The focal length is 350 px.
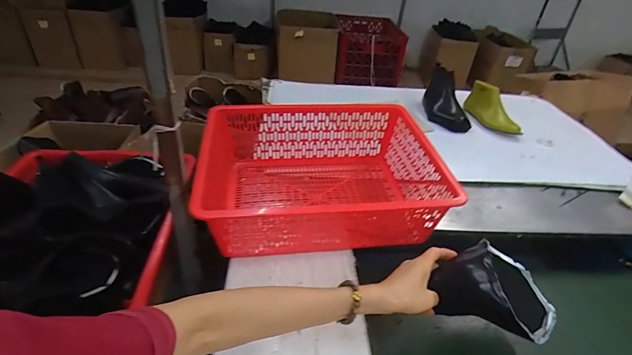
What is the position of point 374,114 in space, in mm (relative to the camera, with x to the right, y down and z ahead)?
(147, -157, 875)

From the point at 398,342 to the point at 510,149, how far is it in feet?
2.51

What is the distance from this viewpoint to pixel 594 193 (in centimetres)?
93.4

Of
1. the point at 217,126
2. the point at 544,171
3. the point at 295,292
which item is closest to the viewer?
the point at 295,292

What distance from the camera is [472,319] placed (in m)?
0.64

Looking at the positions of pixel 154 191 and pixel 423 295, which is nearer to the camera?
pixel 423 295

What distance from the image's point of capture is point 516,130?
110.3 centimetres

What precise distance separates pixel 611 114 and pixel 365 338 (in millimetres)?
2007

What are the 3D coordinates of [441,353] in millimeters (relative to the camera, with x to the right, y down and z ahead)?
(211, 296, 590)

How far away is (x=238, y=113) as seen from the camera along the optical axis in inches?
32.11

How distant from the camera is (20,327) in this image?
0.710 feet

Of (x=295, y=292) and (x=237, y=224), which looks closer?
(x=295, y=292)

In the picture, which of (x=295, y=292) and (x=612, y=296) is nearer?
(x=295, y=292)

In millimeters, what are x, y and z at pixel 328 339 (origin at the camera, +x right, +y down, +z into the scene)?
(19, 248, 538)

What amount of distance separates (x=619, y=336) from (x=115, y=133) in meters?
1.68

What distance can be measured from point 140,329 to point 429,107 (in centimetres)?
110.2

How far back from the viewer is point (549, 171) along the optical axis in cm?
99.7

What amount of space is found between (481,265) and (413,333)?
0.20m

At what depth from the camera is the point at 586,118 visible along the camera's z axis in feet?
5.99

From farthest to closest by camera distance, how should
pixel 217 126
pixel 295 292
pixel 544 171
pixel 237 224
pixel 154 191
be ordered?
pixel 544 171
pixel 217 126
pixel 154 191
pixel 237 224
pixel 295 292

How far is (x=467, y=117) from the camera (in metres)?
1.15

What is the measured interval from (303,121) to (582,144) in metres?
0.93

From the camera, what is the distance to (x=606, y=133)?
1891mm
